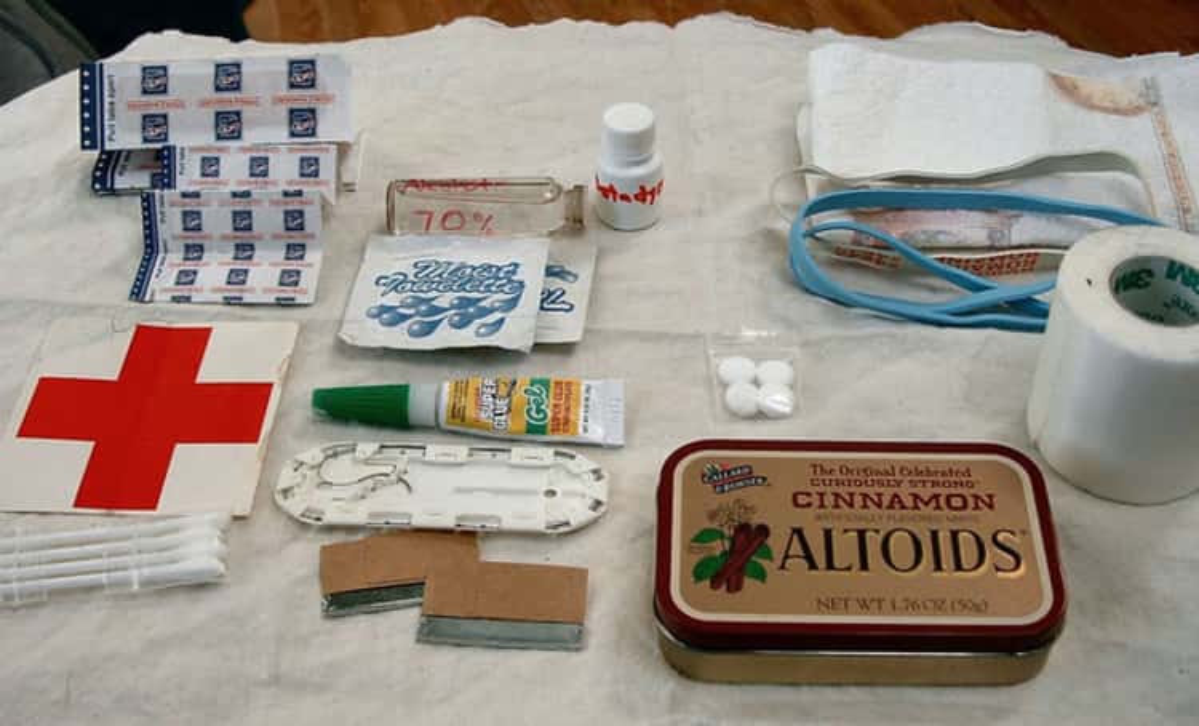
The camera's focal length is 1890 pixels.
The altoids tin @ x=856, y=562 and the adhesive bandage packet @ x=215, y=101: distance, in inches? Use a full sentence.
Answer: A straight line from the altoids tin @ x=856, y=562 to the adhesive bandage packet @ x=215, y=101 would be 9.6 inches long.
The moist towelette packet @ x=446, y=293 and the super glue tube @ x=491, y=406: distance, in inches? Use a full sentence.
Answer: A straight line from the moist towelette packet @ x=446, y=293 to the super glue tube @ x=491, y=406 would be 1.8 inches long.
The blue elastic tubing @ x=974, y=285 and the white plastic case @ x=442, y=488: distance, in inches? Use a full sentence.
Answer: A straight line from the blue elastic tubing @ x=974, y=285 to the white plastic case @ x=442, y=488 would be 6.3 inches long.
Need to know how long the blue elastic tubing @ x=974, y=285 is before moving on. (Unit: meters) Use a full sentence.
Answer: The longest measurement of the blue elastic tubing @ x=974, y=285 is around 0.102 meters.
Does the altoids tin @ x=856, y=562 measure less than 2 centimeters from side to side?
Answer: no
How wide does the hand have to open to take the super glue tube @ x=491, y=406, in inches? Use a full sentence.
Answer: The span of the super glue tube @ x=491, y=406 from edge to edge is 0.6 inches.
